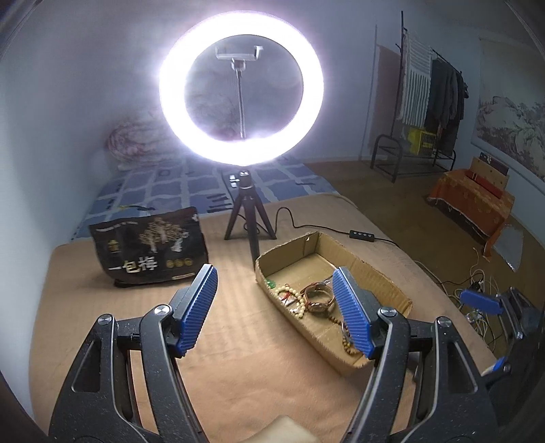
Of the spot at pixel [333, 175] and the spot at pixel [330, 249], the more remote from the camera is the spot at pixel [333, 175].
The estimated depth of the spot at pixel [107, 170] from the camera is 0.834 metres.
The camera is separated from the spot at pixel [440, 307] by 0.326 metres.
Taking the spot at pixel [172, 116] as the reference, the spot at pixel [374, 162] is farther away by 1.805 metres.
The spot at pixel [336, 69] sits 1.477 metres from the camera.
